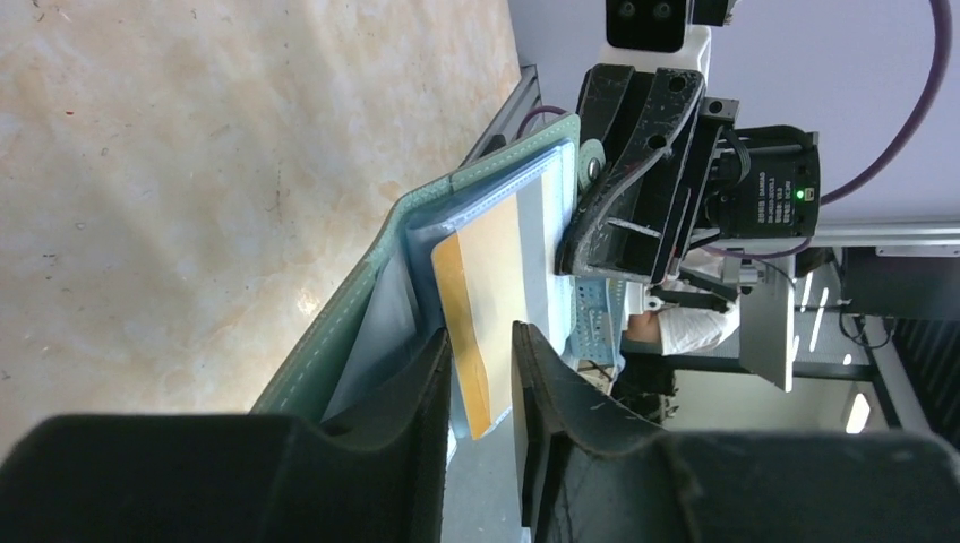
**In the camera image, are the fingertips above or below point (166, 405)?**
above

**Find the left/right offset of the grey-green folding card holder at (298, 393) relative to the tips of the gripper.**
left: 0.040m

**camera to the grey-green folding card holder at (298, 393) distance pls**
0.104m

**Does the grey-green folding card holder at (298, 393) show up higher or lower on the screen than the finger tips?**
lower

